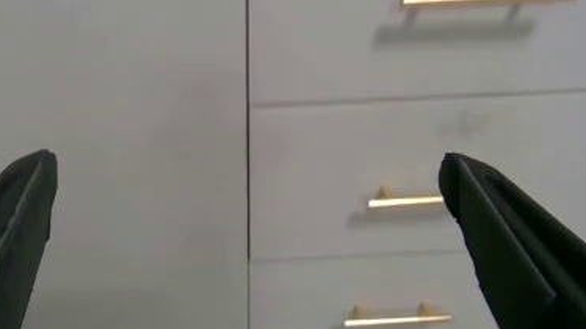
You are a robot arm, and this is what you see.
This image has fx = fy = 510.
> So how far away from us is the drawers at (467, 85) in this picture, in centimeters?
52.1 cm
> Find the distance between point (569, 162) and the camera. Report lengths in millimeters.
601 mm
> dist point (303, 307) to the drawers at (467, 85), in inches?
13.5 in
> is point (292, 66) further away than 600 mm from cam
no
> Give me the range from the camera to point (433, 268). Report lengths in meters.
0.671 m
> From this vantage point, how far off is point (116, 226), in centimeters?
55.5 cm
